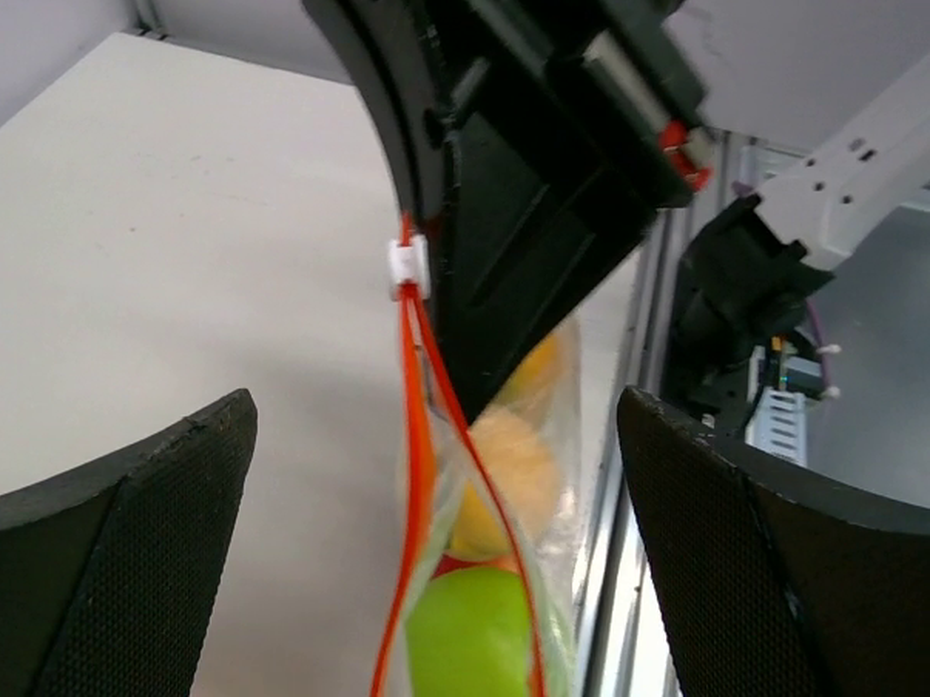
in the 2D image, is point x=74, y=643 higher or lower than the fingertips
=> lower
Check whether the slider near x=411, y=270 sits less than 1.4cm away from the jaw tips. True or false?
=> false
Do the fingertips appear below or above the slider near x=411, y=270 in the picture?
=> below
